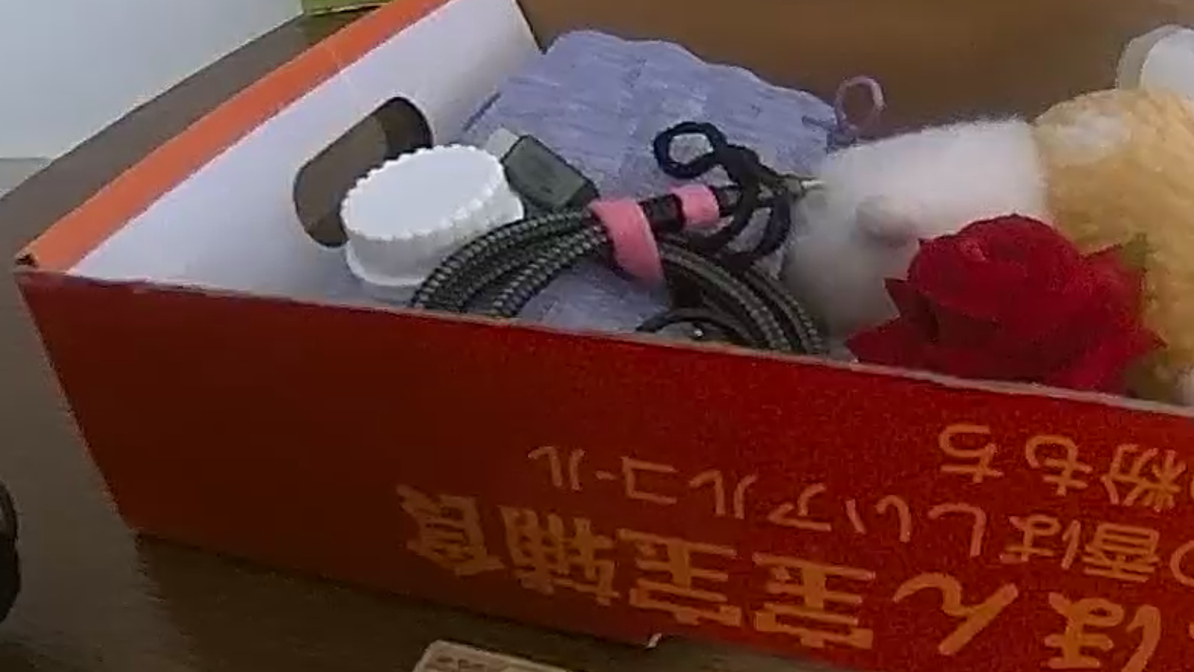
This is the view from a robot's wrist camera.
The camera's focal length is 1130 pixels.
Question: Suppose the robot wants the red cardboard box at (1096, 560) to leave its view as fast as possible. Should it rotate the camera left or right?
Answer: left

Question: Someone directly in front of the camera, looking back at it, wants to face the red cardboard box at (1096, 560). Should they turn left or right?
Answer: left

